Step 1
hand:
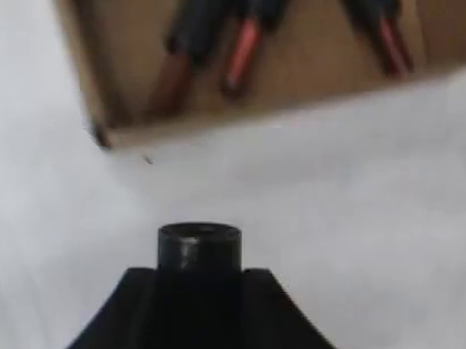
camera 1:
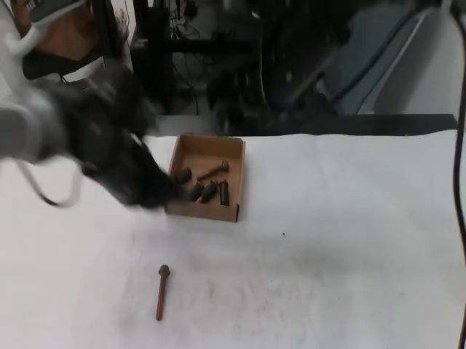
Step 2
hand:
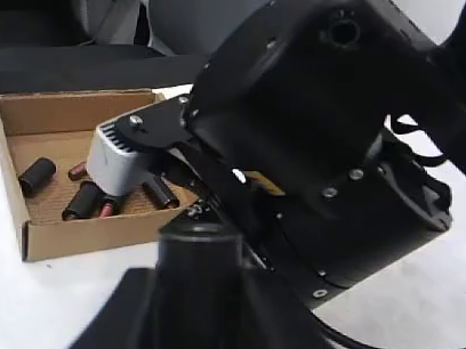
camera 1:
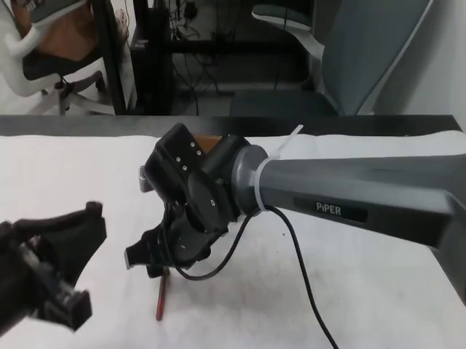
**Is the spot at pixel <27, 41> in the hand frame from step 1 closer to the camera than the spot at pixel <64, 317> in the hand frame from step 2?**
Yes.

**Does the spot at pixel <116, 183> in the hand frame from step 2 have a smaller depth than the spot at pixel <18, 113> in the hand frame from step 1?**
No.

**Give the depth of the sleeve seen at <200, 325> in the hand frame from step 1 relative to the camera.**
10.6cm.

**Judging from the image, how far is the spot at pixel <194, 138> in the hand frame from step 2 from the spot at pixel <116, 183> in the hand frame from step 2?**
4.6cm.

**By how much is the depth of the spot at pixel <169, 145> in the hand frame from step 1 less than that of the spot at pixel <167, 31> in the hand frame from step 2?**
103.7cm.

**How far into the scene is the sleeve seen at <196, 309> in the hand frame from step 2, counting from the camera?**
10.9cm.

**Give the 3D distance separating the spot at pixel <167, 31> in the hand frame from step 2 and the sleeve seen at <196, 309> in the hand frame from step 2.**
120.7cm.

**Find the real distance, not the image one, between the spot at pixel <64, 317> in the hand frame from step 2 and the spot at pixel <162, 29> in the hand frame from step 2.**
100.8cm.

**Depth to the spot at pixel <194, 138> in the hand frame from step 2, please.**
22.4cm.

